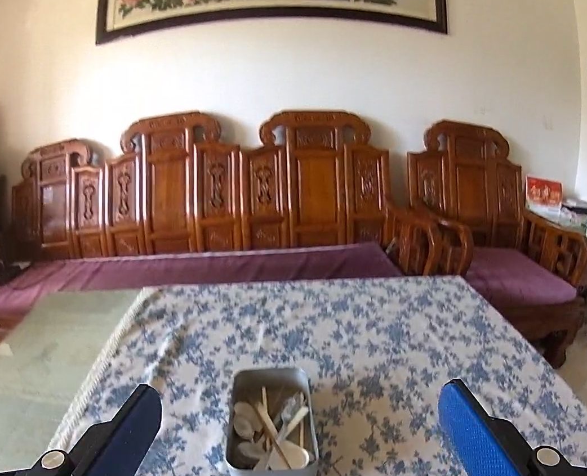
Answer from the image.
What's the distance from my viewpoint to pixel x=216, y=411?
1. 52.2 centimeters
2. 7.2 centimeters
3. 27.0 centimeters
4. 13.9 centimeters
1. 52.2 centimeters
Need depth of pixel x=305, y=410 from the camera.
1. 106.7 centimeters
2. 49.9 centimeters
2. 49.9 centimeters
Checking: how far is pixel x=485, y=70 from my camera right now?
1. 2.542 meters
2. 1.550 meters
2. 1.550 meters
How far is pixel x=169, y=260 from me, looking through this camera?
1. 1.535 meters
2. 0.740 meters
1. 1.535 meters
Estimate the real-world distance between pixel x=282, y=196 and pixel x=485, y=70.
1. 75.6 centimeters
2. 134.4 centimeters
2. 134.4 centimeters
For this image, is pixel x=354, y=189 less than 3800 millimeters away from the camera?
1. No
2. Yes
2. Yes
